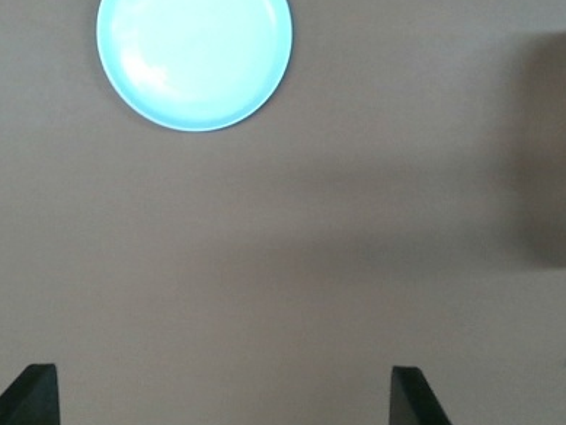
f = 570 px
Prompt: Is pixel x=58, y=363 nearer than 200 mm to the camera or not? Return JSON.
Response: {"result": false}

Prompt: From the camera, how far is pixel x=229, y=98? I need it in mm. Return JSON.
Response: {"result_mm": 553}

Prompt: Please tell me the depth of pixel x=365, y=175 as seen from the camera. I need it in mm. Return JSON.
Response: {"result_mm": 591}

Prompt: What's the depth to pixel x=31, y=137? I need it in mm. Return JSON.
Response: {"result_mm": 539}

